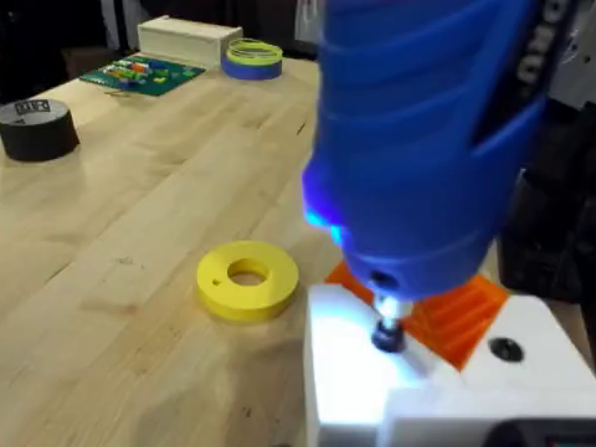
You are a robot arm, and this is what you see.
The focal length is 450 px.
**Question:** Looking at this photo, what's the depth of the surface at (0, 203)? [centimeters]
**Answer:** 47.7

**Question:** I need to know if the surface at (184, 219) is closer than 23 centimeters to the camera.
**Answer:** No

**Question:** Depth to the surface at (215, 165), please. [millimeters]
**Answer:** 579

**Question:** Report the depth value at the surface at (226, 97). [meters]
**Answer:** 0.776

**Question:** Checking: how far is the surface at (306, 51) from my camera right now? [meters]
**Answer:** 1.373

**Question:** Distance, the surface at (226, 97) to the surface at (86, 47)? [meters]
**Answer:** 2.013

